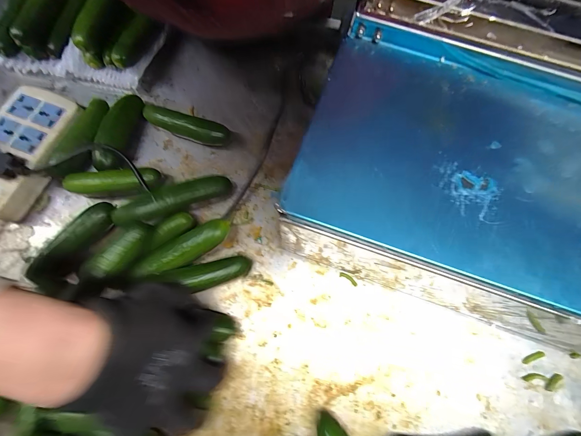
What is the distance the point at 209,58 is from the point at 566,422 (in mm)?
683

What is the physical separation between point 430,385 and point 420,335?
0.178 ft

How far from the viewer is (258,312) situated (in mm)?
325

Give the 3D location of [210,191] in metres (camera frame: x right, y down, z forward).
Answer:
(-0.102, -0.034, 0.334)

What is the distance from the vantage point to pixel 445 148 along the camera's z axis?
20.1 cm

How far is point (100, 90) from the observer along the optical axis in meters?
0.406

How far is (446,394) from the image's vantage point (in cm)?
30.4

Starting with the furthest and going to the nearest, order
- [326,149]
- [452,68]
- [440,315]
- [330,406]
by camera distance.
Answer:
[440,315]
[330,406]
[452,68]
[326,149]

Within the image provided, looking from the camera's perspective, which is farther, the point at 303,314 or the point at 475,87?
the point at 303,314

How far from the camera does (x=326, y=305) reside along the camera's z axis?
0.329 meters

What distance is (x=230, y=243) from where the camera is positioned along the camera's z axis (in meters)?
0.350

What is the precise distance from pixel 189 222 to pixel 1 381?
0.211 m

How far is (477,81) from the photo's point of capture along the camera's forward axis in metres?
0.220

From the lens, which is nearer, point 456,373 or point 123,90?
point 456,373

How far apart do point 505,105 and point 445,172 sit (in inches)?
3.41

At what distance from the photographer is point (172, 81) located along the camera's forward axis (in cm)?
41.6

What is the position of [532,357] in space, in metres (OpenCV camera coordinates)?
(0.291, 0.168, 0.315)

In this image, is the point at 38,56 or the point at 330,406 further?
the point at 38,56

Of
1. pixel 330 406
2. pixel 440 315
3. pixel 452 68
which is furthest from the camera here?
pixel 440 315

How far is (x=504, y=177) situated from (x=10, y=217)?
1.734 feet

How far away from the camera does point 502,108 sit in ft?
0.703

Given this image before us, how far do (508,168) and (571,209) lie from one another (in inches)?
2.01

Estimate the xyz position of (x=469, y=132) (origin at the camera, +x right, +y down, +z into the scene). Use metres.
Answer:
(0.142, -0.068, 0.207)
